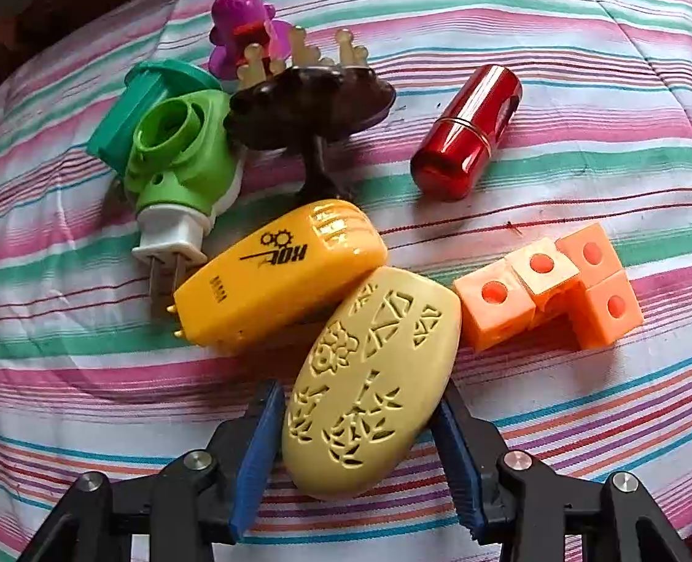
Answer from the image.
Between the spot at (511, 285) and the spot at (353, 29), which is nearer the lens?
spot at (511, 285)
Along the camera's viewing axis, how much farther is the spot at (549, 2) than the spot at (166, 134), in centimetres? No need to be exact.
3
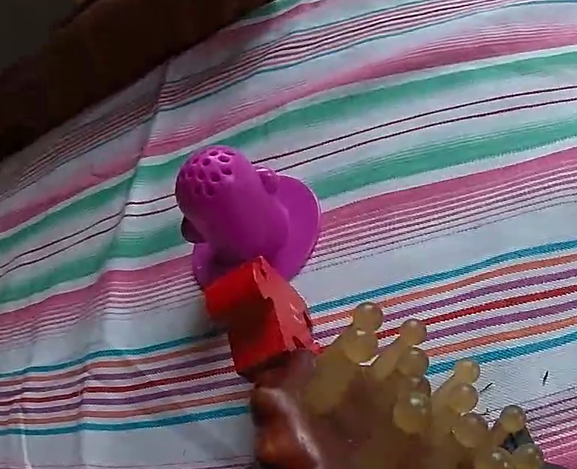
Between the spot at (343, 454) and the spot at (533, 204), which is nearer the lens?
spot at (343, 454)
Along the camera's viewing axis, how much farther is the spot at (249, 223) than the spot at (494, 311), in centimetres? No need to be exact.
3
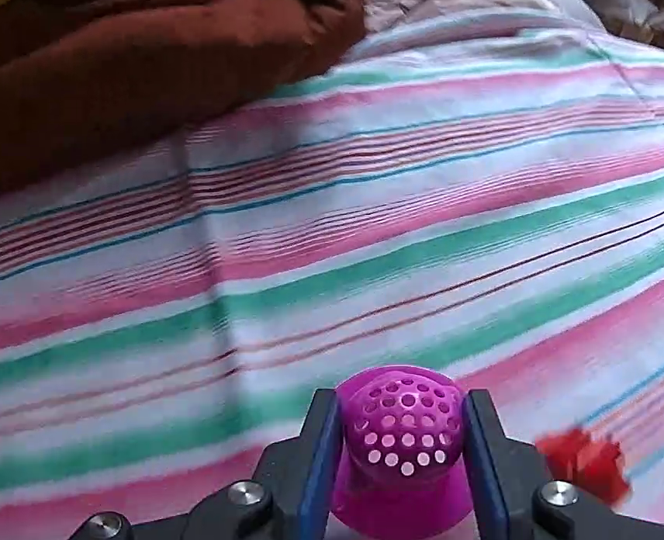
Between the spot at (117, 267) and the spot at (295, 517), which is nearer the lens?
spot at (295, 517)
